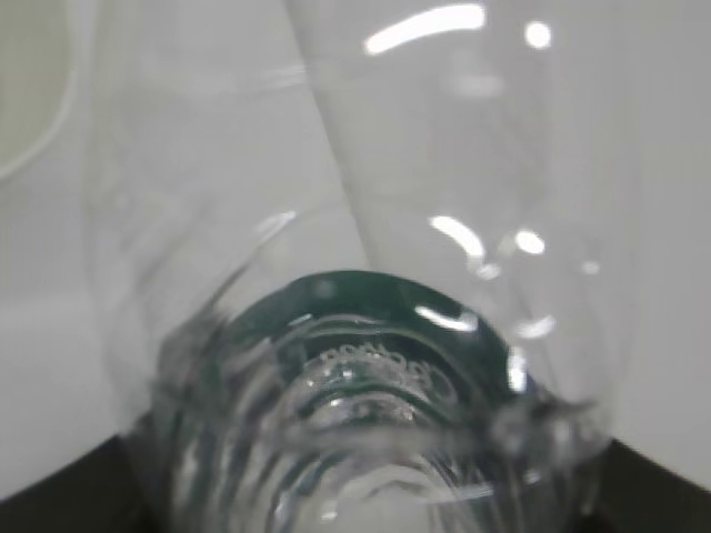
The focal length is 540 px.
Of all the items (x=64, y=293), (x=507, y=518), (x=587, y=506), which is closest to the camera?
(x=587, y=506)

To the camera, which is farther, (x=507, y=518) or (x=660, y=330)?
(x=660, y=330)

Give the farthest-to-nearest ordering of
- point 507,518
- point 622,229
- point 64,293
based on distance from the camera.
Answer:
point 622,229 → point 64,293 → point 507,518

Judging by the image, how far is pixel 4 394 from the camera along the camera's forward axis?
28.8 cm

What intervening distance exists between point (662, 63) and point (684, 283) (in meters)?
0.167

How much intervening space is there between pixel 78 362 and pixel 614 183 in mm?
387

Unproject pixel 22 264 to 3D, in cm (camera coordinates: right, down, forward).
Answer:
(-19.4, 1.0, 31.8)

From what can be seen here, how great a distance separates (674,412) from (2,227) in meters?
0.486

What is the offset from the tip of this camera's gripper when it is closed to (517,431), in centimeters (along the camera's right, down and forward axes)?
(2.7, 0.4, -3.3)

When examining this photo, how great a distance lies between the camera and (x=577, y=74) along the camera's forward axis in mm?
424

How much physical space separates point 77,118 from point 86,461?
0.359 metres

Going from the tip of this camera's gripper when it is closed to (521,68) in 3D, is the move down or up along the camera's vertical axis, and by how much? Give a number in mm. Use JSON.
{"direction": "up", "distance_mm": 161}

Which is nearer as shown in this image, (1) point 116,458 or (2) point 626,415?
(1) point 116,458

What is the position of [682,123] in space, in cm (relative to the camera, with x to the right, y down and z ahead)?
(24.0, -9.1, 40.6)

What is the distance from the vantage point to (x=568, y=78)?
425 millimetres

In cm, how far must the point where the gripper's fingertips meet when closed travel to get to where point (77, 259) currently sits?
28.3

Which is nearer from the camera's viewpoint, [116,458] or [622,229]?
[116,458]

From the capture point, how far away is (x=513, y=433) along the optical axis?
3.51 inches

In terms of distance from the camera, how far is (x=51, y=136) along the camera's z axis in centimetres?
35.0

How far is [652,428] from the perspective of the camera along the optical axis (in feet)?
1.445

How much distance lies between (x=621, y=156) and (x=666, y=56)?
85 mm

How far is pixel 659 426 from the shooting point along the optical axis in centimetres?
43.8

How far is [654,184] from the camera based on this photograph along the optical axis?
16.37 inches

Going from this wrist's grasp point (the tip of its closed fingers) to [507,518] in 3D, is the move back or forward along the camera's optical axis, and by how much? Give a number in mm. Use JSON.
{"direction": "back", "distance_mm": 26}

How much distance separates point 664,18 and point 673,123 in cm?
9.1

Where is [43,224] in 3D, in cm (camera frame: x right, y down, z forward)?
(-19.1, -1.3, 33.4)

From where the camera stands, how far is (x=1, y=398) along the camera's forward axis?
0.942ft
